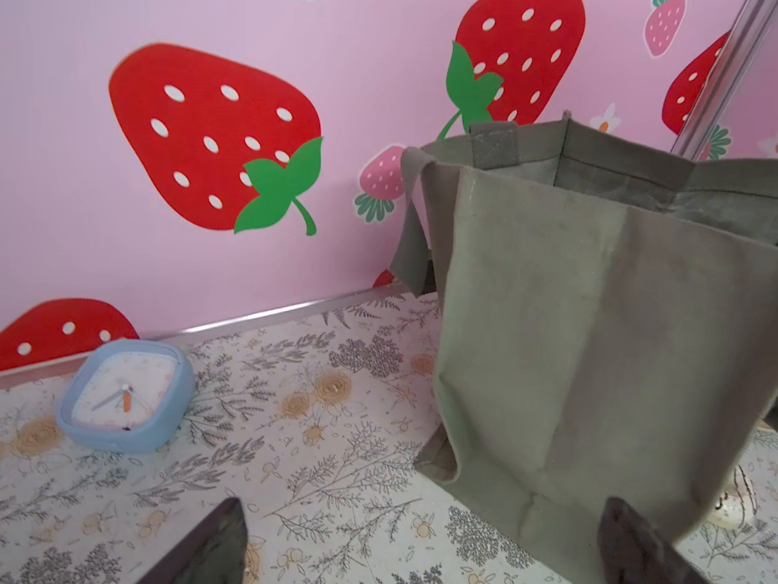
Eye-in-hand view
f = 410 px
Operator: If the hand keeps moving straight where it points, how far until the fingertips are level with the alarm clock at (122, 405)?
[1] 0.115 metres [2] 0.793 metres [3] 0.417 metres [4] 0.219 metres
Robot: [4]
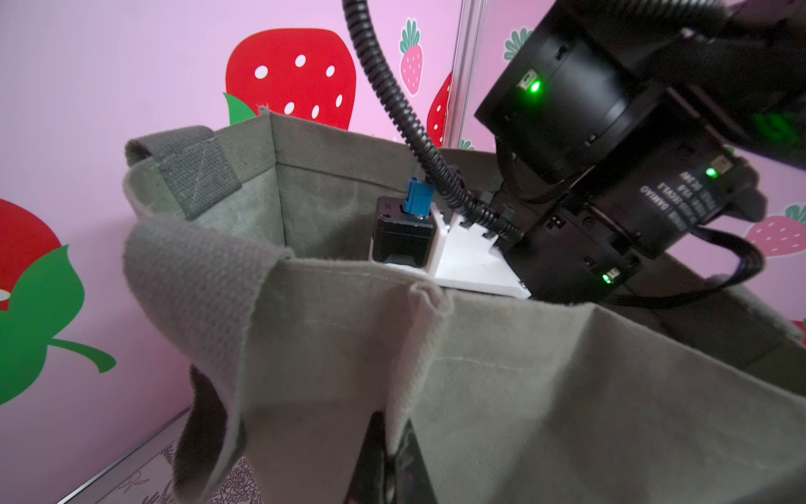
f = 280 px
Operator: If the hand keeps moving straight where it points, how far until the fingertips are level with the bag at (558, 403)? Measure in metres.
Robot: 0.006 metres
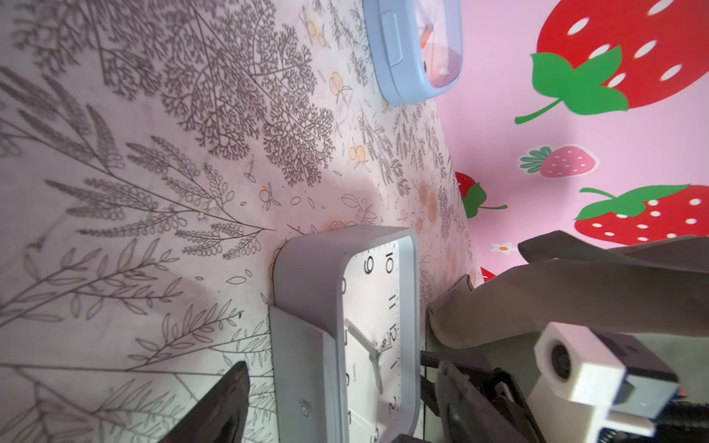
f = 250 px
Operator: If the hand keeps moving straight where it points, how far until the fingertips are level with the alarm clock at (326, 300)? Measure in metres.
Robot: 0.017 metres
